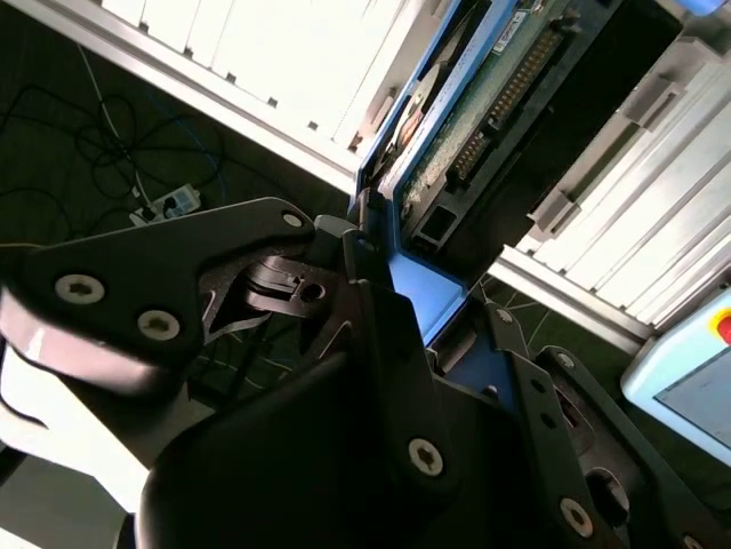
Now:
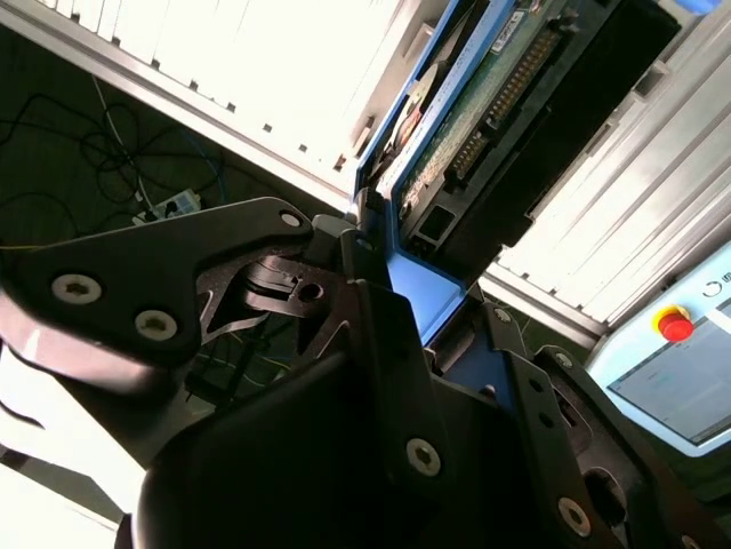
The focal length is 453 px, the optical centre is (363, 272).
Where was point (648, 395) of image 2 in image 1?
[698, 406]
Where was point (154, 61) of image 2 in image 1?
[142, 24]
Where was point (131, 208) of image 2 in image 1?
[129, 205]
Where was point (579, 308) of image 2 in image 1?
[622, 308]
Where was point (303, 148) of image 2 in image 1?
[313, 125]
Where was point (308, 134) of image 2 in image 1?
[318, 110]
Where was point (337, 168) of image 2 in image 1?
[352, 149]
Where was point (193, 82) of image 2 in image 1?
[187, 49]
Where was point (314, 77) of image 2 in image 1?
[327, 42]
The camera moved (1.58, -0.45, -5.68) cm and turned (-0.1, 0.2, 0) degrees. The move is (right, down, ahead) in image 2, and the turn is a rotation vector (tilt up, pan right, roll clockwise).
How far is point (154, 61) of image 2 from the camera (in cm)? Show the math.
Match in image 1: (142, 24)
Lens distortion: small
Corrected for the turn = (142, 24) rotated by (0.1, -0.2, 0) degrees = (140, 23)
Parallax in y = 23 − 61 = -38 px
Pixels from centre = 23 − 272 = -249 px
Depth = (focal length × move down − pixels from centre × move ahead) ÷ parallax = (453 × (-0.45) − (-249) × (-5.68)) ÷ (-38) = (-203.85 − 1414.32) ÷ (-38) = -1618.17 ÷ (-38) = 42.6 cm
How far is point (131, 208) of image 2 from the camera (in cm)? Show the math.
Match in image 1: (129, 205)
Lens distortion: small
Corrected for the turn = (129, 205) rotated by (0.1, -0.2, 0) degrees = (127, 204)
Parallax in x = 127 − 131 = -4 px, too small to triangulate
Depth by eye ≈ 140.2 cm
